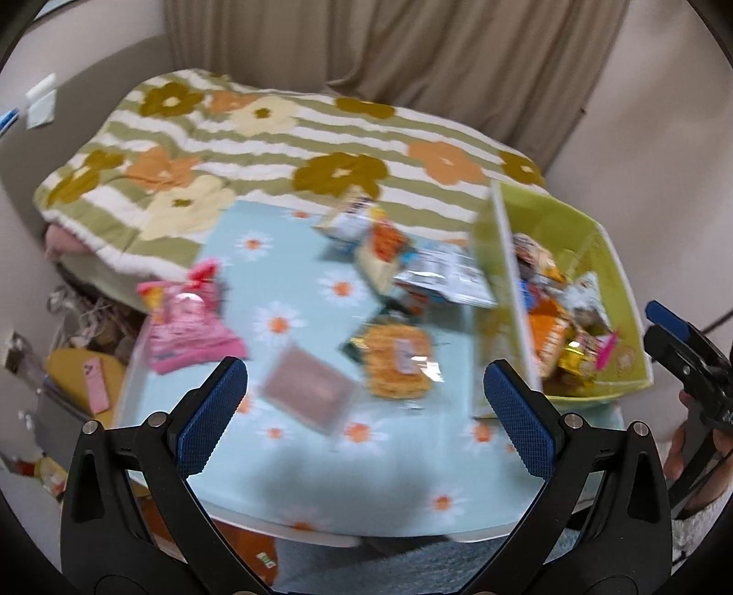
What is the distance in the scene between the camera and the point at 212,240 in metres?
0.37

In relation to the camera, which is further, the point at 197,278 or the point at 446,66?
the point at 446,66

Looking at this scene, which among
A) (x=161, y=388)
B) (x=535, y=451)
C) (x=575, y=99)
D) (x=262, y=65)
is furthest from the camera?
(x=262, y=65)

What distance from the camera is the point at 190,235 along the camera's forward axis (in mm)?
545

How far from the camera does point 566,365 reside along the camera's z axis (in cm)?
25.8

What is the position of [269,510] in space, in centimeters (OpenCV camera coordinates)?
(-10.1, 23.8, 20.6)

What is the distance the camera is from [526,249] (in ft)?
1.19

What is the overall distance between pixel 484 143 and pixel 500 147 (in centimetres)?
10.3

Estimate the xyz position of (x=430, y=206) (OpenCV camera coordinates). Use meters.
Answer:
(0.185, -0.216, 0.788)

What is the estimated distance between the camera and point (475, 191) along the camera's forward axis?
0.87 meters

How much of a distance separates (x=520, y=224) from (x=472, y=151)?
0.77m

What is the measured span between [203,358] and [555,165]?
5.349ft

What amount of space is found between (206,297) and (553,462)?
1.013 feet

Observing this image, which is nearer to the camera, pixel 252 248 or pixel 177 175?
pixel 252 248

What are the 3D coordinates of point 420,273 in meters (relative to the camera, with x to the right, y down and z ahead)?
(0.060, -0.008, 0.314)

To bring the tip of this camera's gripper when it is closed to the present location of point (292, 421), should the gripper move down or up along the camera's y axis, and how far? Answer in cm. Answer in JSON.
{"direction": "down", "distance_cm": 11.6}

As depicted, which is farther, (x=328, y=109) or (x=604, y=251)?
(x=328, y=109)

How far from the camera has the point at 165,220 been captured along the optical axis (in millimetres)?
545

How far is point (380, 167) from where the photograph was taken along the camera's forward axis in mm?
838

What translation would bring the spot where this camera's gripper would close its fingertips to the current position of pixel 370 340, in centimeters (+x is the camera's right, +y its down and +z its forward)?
(0.4, 3.1, 17.8)

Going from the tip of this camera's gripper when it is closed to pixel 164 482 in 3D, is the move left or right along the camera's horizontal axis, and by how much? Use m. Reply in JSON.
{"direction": "left", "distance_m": 0.046}

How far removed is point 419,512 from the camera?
228 mm

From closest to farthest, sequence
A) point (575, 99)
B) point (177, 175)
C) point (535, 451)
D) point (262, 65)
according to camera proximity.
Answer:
point (535, 451) → point (177, 175) → point (575, 99) → point (262, 65)

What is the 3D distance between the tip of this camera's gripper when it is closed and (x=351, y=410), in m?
0.19

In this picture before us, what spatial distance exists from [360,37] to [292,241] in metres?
1.09

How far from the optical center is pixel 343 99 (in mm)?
1061

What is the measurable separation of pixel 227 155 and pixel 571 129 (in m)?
1.54
